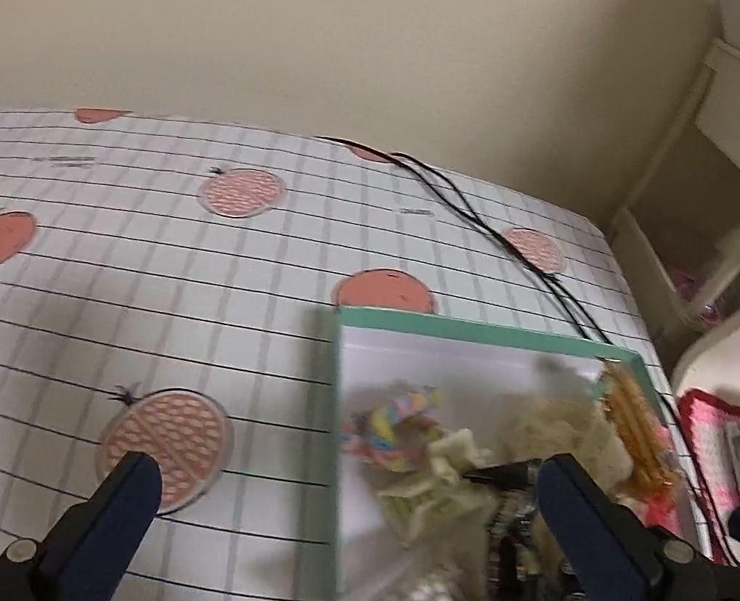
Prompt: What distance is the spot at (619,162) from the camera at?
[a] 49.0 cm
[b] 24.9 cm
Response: a

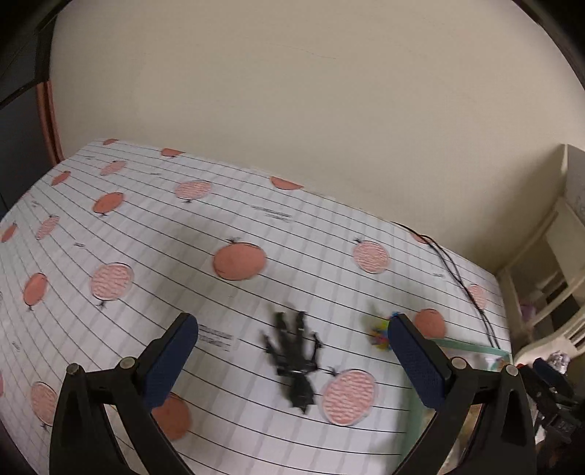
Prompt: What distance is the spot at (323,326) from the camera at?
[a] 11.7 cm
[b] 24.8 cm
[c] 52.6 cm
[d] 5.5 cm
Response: b

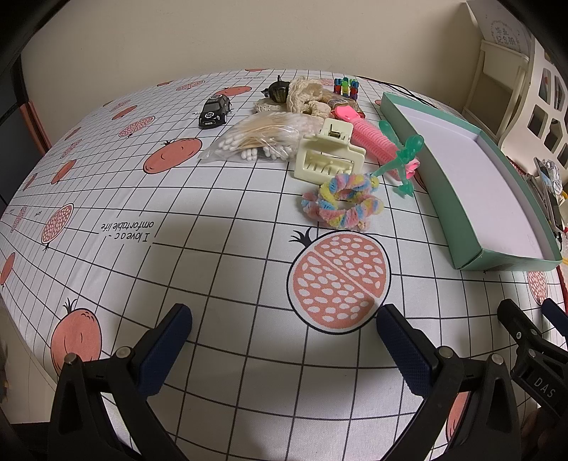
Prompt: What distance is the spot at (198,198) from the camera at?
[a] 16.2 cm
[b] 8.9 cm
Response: a

